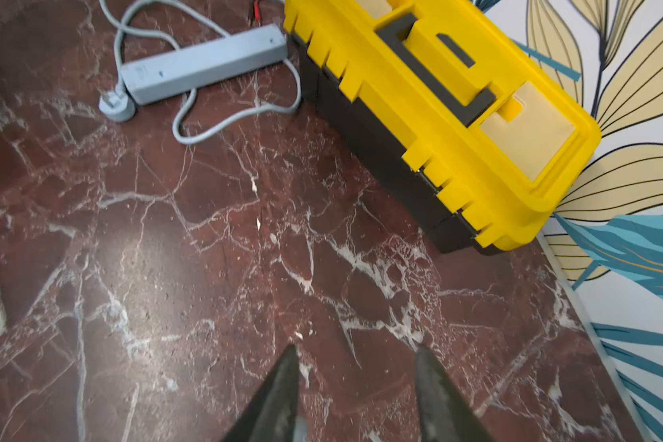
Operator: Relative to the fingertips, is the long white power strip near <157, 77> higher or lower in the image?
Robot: higher
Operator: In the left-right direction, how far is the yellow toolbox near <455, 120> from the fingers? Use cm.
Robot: 9.0 cm to the right
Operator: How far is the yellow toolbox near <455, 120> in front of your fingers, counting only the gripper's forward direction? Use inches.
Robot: 7.5 in
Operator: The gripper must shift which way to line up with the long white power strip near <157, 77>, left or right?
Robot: left
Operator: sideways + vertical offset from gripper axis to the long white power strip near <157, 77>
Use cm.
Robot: 27.4 cm to the left; 7.1 cm up
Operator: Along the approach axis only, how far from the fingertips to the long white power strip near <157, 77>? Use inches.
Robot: 13.1 in
